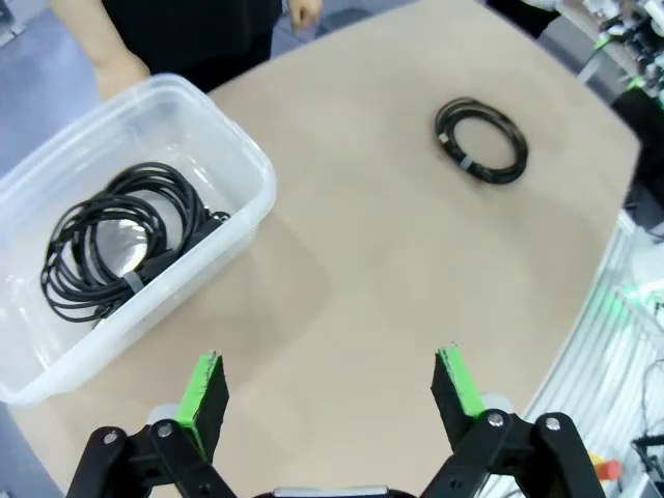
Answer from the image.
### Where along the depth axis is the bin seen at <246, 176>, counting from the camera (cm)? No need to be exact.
36 centimetres.

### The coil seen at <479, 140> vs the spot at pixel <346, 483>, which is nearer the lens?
The spot at pixel <346, 483>.

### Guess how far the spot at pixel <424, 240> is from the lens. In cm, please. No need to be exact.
45 centimetres.

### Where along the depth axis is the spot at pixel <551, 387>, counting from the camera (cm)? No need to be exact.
56 centimetres.

